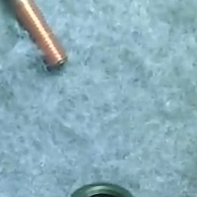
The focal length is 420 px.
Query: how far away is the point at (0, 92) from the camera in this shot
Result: 18.1 cm
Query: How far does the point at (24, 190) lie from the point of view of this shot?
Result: 17.8 cm
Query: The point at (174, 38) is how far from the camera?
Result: 18.3 cm
